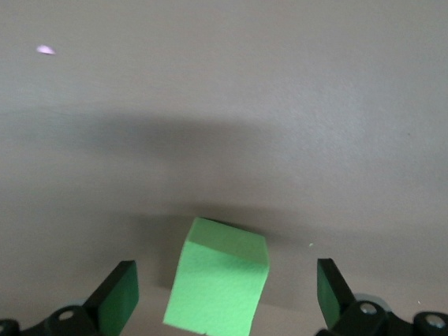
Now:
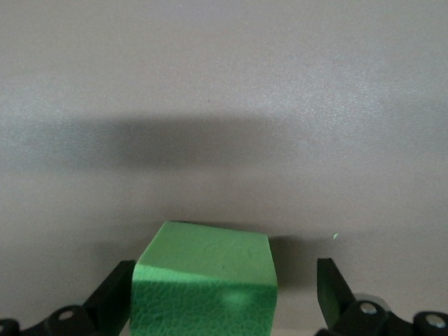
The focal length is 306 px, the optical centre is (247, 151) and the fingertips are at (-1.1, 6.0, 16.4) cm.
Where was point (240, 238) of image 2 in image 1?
[247, 235]
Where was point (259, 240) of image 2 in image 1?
[259, 239]
